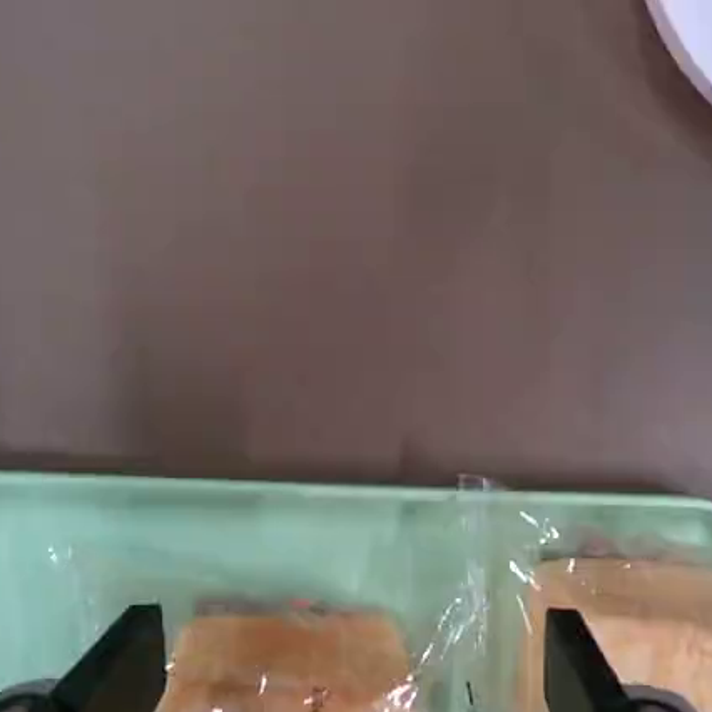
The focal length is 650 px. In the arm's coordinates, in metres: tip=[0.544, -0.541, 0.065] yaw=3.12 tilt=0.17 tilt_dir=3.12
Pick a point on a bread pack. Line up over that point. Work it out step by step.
Bread pack: at (294, 699)
Where the gripper would land: (338, 532)
Error right in the picture ≈ -0.016 m
Error up in the picture ≈ -0.031 m
Picture right, in the arm's axes = (cos(yaw), sin(yaw)) = (cos(3.12), sin(3.12)) = (-1.000, 0.022)
Picture up, in the arm's axes = (-sin(yaw), cos(yaw)) = (-0.022, -1.000)
Move = error right × picture right + error up × picture up = -0.016 × (-1.000, 0.022) + (-0.031) × (-0.022, -1.000) = (0.017, 0.031) m
New position = tip + move = (0.544, -0.541) + (0.017, 0.031) = (0.561, -0.510) m
Length of the move = √(0.017² + 0.031²) = 0.035 m
Already lined up (within 0.02 m)? 0.035 ≥ 0.02, so no
